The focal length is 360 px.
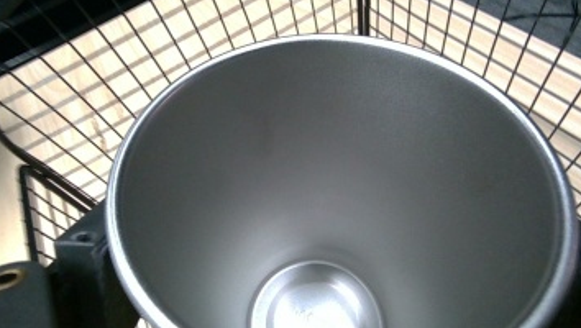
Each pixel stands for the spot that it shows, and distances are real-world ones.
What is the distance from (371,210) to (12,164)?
1.110 feet

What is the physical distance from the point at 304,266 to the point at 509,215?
79mm

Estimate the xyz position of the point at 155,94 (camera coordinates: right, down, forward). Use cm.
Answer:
(-12.7, -6.5, 33.0)

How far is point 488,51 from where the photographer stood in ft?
0.943

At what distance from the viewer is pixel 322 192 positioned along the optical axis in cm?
12.0

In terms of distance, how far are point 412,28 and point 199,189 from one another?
0.290 metres

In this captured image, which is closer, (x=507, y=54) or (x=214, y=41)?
(x=507, y=54)

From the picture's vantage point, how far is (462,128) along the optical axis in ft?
0.270

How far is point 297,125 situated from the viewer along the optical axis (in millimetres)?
102

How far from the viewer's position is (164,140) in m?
0.078

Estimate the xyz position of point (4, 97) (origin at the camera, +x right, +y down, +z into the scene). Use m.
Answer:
(-0.307, -0.071, 0.369)

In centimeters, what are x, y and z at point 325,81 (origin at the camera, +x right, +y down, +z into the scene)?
(0.9, -2.2, 9.5)

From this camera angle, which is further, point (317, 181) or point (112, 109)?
point (112, 109)

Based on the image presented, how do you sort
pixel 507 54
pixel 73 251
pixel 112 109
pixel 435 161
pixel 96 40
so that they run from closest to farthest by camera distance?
pixel 73 251
pixel 435 161
pixel 507 54
pixel 112 109
pixel 96 40

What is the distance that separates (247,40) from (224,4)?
78mm

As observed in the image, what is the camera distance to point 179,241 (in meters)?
0.085

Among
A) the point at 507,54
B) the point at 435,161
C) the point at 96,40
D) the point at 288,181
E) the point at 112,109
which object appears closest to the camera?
the point at 435,161

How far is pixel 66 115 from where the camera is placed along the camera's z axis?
0.336 metres

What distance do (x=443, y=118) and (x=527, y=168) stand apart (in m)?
0.023

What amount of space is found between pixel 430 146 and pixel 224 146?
0.053 m

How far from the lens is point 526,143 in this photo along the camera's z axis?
6.8 centimetres

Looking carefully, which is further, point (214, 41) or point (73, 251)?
point (214, 41)

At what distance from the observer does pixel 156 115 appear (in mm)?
75
